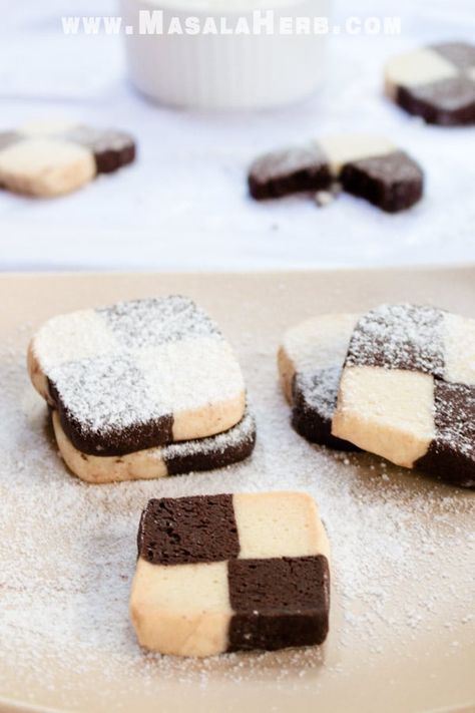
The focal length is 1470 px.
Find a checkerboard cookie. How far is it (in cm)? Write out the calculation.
Position in the image: (136, 376)
Edges: (30, 370), (243, 382)
Size in the image = √((243 − 30)² + (382 − 370)²) = 213 px
True size ≈ 5.0 cm
Depth = focal length × true size / size in the image = 1470 × 5.0 / 213 = 34.5 cm
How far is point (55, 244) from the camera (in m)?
0.447
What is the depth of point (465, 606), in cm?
31.6
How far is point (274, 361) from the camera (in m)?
0.381
